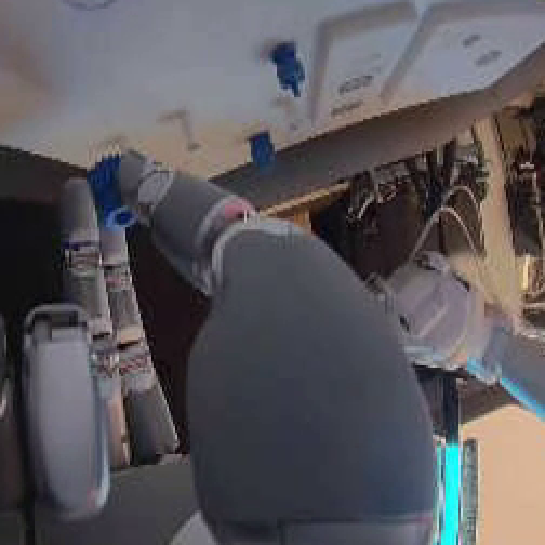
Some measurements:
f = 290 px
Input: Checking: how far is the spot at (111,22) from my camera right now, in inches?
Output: It's about 3.2 in away.
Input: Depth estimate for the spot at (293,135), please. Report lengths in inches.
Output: It's about 10.9 in away.
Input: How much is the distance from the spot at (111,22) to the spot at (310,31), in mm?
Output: Straight line: 99 mm.
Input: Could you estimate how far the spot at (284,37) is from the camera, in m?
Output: I'd say 0.134 m.
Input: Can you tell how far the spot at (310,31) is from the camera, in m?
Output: I'd estimate 0.136 m.
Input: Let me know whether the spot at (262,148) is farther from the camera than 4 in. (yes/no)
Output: Yes
